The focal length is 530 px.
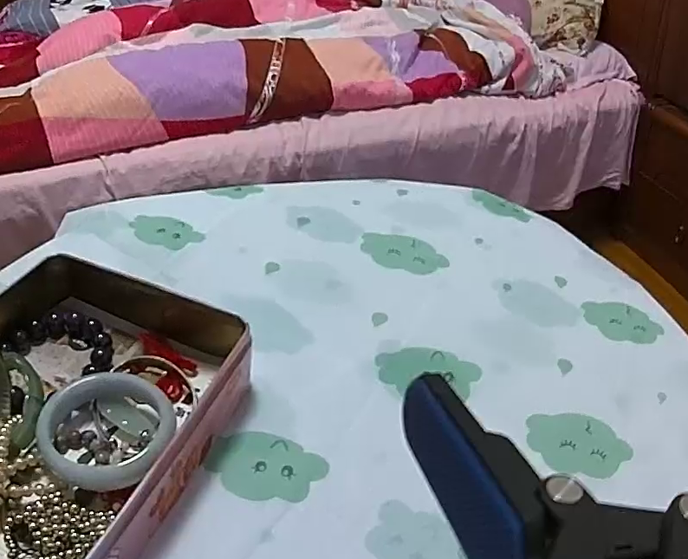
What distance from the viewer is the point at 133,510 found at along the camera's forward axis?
190mm

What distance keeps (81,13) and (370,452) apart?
1643 millimetres

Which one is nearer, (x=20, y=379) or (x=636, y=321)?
(x=20, y=379)

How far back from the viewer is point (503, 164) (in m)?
1.172

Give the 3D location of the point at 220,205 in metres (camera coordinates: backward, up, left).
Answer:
(-0.443, 0.063, 0.105)

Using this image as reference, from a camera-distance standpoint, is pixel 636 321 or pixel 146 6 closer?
pixel 636 321

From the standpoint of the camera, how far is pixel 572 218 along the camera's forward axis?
156.5cm

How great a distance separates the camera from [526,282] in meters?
0.391

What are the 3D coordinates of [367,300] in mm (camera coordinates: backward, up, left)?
(-370, -14, -17)

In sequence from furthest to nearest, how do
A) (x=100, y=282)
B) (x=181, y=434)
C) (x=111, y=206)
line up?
(x=111, y=206)
(x=100, y=282)
(x=181, y=434)

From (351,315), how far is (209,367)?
0.102 meters

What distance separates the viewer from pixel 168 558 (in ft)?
0.696

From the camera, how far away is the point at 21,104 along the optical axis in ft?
2.552

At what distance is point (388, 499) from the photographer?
10.00 inches

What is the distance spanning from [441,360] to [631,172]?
1.435 meters

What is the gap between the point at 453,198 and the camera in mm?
472

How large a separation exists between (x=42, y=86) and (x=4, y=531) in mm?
880

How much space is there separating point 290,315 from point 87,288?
0.444 feet

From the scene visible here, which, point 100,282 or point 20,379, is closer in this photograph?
point 20,379

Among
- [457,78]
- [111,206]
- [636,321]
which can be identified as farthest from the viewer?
[457,78]

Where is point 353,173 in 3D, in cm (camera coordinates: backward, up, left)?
(-100.5, 19.9, -2.2)

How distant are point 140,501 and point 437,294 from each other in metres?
0.247

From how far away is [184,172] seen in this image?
2.803 ft
